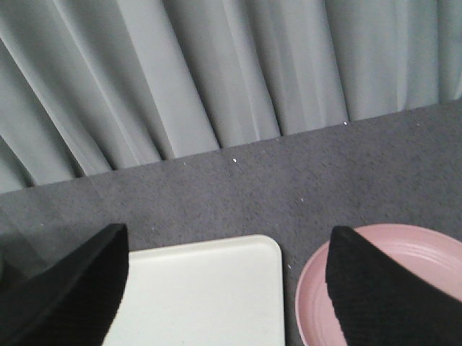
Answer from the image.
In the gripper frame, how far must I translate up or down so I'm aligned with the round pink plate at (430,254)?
16.3 cm down
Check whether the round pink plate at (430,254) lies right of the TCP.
yes
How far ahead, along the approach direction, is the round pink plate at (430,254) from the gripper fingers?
~22.5 cm
